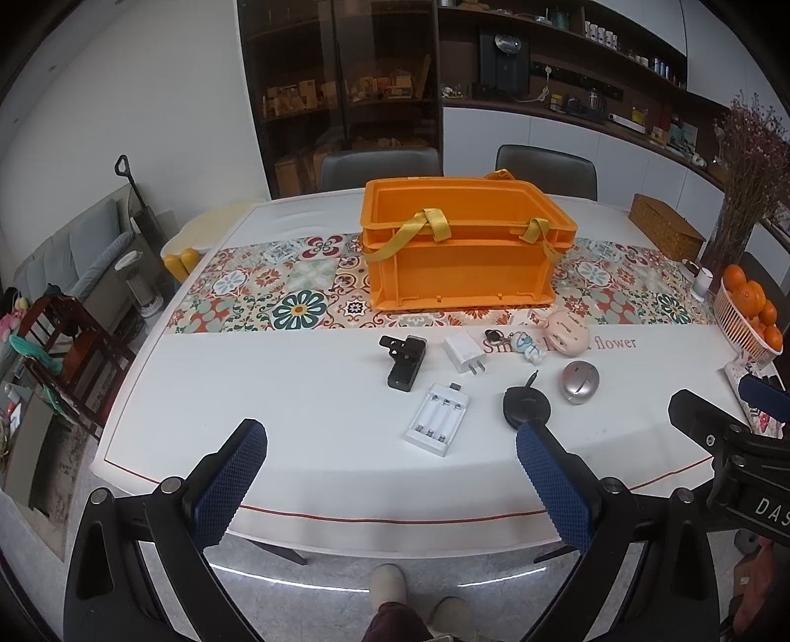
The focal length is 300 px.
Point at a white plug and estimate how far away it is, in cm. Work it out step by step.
Pixel: (463, 352)
Endpoints: (454, 333), (477, 371)
Size in pixels = √((477 - 454)² + (371 - 333)²) = 44 px
Actual size ≈ 5.5 cm
Depth = focal length × actual size / size in pixels = 300 × 5.5 / 44 = 37.5 cm
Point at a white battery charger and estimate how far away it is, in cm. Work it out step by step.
Pixel: (437, 418)
Endpoints: (419, 407), (458, 426)
Size in pixels = √((458 - 419)² + (426 - 407)²) = 43 px
Actual size ≈ 4.9 cm
Depth = focal length × actual size / size in pixels = 300 × 4.9 / 43 = 34.2 cm
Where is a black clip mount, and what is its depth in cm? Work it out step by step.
Pixel: (404, 361)
Endpoints: (402, 340), (402, 390)
Size in pixels = 390 - 340 = 50 px
Actual size ≈ 5.9 cm
Depth = focal length × actual size / size in pixels = 300 × 5.9 / 50 = 35.4 cm
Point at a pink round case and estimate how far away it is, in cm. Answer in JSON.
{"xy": [568, 334], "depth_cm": 35.5}
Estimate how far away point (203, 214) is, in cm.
157.9
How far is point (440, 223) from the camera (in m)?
0.334
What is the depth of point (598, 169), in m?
1.068
